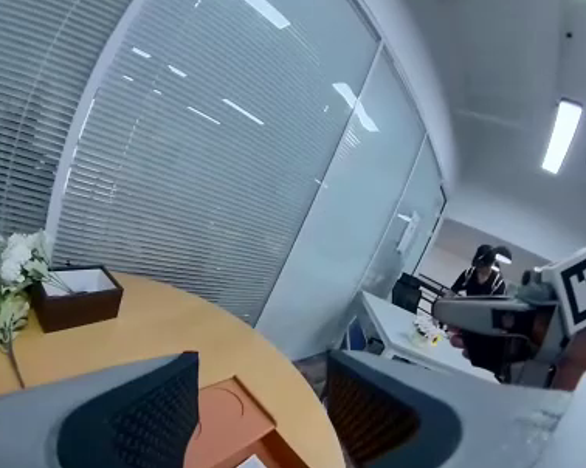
box in view: yes
depth reading for the spot at (x=225, y=65) (m): 0.730
depth of the spot at (x=220, y=225) (m): 0.983
